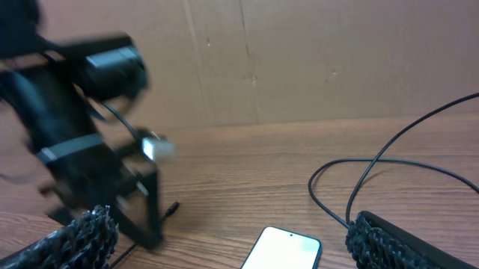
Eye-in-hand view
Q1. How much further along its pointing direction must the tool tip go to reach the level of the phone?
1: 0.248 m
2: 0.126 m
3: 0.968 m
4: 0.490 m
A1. 2: 0.126 m

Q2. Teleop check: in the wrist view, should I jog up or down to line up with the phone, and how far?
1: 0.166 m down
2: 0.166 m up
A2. 1: 0.166 m down

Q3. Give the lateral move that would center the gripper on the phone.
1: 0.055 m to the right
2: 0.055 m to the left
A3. 1: 0.055 m to the right

